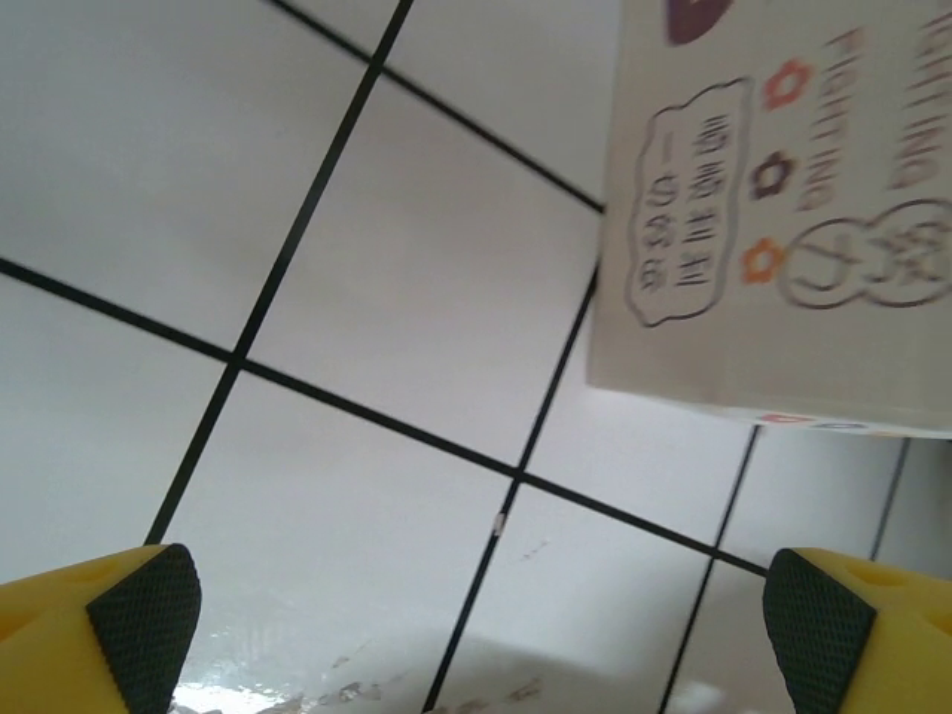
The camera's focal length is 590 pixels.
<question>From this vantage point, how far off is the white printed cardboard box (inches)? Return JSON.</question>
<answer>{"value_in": 5.9}</answer>
